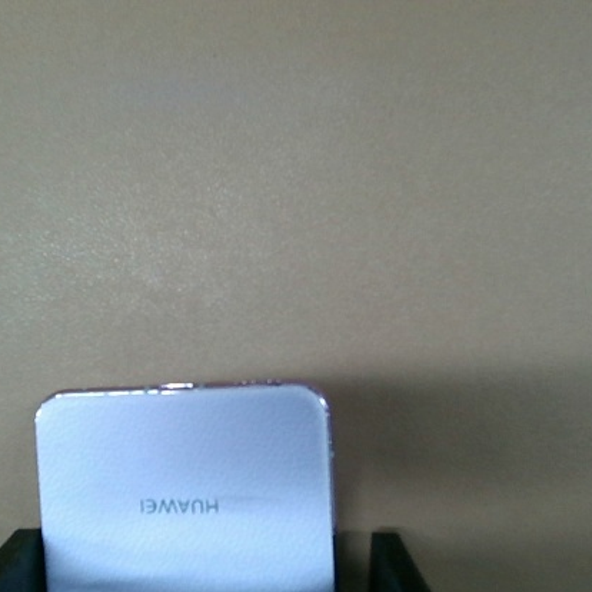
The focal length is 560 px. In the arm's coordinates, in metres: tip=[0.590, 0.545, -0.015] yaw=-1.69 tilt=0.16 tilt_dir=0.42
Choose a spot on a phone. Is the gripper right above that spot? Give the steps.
Phone: pixel (189, 529)
Where the gripper would land: (214, 546)
Offset right in the picture ≈ -0.002 m
Offset up in the picture ≈ 0.015 m
Picture right, in the arm's axes = (cos(yaw), sin(yaw)) = (cos(-1.69), sin(-1.69)) = (-0.119, -0.993)
Picture up, in the arm's axes = (-sin(yaw), cos(yaw)) = (0.993, -0.119)
Move = offset right × picture right + offset up × picture up = -0.002 × (-0.119, -0.993) + 0.015 × (0.993, -0.119) = (0.015, 0.000) m
New position = tip + move = (0.590, 0.545) + (0.015, 0.000) = (0.605, 0.545) m
Length of the move = √(0.015² + 0.000²) = 0.015 m
Lined up (within 0.02 m)? 0.015 < 0.02, so yes
